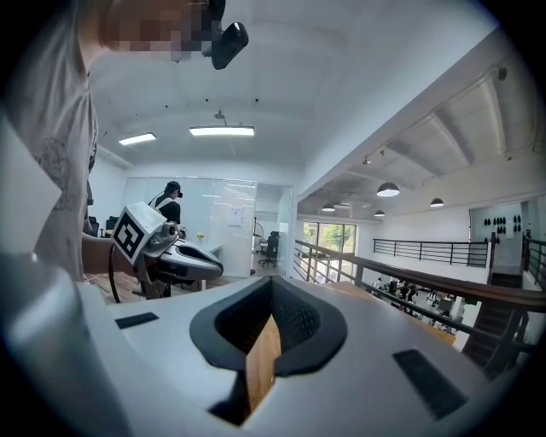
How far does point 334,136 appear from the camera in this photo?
5.087 ft

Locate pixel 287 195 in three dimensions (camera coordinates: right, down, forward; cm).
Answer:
(36.3, -53.1, 326.9)

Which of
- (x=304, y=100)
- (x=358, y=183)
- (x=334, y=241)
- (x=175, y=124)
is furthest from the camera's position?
(x=334, y=241)

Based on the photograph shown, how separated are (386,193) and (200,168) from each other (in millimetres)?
4442

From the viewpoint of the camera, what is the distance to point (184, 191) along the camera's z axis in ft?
9.45

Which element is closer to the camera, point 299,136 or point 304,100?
point 304,100

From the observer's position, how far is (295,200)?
3.09m

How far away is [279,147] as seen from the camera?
321.2cm

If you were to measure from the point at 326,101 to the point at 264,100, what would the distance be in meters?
1.18

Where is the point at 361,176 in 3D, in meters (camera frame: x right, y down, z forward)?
(3.108, -1.400, 3.961)

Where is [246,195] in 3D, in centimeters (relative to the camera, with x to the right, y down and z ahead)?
(-64.8, -47.8, 305.1)

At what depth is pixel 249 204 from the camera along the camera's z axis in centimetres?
303.7

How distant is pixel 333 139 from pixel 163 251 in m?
2.08

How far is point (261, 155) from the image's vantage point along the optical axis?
10.286 feet

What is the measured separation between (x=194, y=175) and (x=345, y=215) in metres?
5.74

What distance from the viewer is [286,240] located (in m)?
3.11

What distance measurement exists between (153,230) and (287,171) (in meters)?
3.24

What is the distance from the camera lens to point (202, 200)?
2.91m

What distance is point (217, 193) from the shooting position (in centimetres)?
297.0

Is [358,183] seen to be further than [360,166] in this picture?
Yes

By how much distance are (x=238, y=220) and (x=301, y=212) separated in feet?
10.41

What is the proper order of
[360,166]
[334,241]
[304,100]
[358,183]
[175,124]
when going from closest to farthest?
[304,100]
[175,124]
[360,166]
[358,183]
[334,241]

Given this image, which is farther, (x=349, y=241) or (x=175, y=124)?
(x=349, y=241)
